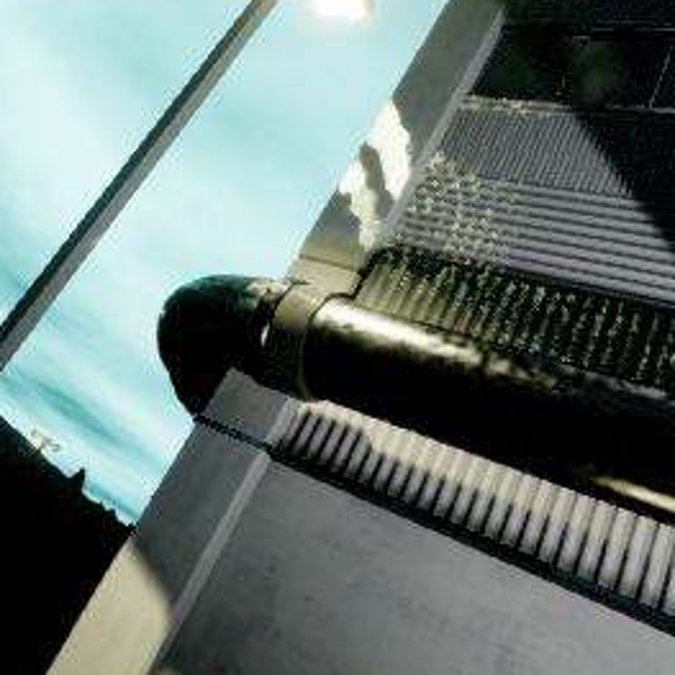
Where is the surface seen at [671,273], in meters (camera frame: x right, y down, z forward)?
(3.47, -0.81, 9.64)

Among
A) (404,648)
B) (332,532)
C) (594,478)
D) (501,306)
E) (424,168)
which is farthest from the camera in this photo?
(424,168)

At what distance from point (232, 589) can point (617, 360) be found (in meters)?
4.56

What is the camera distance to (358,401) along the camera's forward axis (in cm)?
837

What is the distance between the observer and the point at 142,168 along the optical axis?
742cm

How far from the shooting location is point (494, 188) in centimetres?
1092

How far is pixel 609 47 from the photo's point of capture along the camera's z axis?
1192 centimetres

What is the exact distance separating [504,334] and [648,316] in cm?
142

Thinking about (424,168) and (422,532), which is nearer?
(422,532)

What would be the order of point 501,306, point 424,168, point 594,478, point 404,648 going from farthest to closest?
point 424,168 > point 501,306 > point 404,648 > point 594,478

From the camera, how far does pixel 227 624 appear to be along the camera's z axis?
28.9 feet

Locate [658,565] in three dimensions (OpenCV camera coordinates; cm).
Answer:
(261, 180, 819)

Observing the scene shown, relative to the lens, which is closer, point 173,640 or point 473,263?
point 173,640

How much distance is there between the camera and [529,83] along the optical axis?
11968mm

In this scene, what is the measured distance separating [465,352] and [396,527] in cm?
207

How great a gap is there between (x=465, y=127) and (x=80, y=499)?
228ft

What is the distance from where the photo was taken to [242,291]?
8.98 metres

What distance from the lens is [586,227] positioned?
10.2 m

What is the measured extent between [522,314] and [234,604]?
436cm

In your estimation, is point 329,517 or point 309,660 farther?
point 329,517

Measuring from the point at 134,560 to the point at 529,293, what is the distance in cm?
526

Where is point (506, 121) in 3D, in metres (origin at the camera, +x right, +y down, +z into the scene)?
(2.28, -3.02, 11.50)

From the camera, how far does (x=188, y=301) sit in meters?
9.34
